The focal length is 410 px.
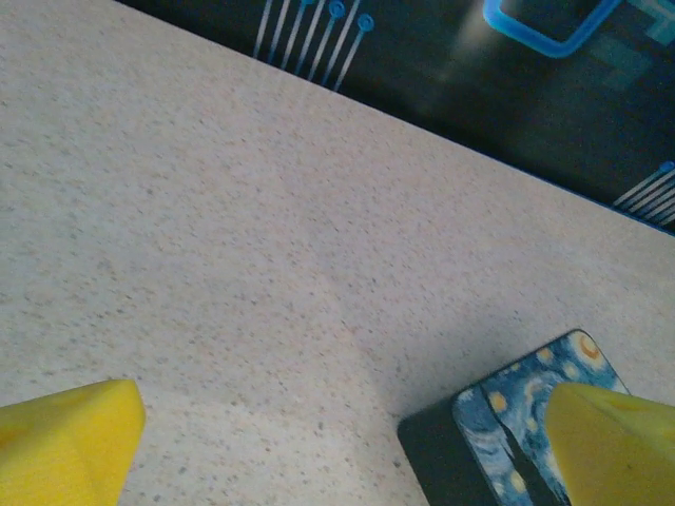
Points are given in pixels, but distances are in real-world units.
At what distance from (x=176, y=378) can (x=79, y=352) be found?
6.3 centimetres

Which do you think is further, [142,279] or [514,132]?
[514,132]

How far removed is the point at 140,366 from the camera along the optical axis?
272mm

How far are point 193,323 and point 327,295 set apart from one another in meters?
0.114

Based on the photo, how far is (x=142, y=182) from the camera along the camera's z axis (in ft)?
1.146

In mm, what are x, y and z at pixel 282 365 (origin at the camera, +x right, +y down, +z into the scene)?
(-42, 85, 310)

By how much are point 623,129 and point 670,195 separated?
18.2cm

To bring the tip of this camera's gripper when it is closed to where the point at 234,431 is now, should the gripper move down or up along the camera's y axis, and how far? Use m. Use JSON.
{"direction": "down", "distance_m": 0.085}

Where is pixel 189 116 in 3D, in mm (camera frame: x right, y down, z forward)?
(-149, -137, 412)

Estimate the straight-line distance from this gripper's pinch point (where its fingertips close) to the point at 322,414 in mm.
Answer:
225

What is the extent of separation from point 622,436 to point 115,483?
9.7cm

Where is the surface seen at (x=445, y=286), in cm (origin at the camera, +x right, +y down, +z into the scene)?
(11.1, 3.5, 42.1)

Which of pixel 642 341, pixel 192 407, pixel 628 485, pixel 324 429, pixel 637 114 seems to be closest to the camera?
pixel 628 485

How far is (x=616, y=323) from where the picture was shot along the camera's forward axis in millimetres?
500

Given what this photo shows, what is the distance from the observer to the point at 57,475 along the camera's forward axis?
0.068 meters

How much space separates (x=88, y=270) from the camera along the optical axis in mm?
293

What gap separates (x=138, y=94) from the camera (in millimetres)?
403

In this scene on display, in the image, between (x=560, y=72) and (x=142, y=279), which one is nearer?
(x=142, y=279)

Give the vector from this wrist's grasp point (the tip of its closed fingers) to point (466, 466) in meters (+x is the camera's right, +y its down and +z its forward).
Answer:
(0.079, 0.098, 0.159)

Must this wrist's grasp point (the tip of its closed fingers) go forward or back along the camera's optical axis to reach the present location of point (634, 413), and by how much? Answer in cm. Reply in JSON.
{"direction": "back", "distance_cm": 2.0}

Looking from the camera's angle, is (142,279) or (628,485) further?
(142,279)

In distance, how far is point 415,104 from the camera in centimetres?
56.8

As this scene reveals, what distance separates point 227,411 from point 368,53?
17.56 inches

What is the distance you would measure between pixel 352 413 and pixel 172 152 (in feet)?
0.917

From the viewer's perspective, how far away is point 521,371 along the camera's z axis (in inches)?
11.66

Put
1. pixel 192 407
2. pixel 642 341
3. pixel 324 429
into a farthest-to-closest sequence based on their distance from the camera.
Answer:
pixel 642 341 → pixel 324 429 → pixel 192 407

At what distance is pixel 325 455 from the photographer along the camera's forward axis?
0.939ft
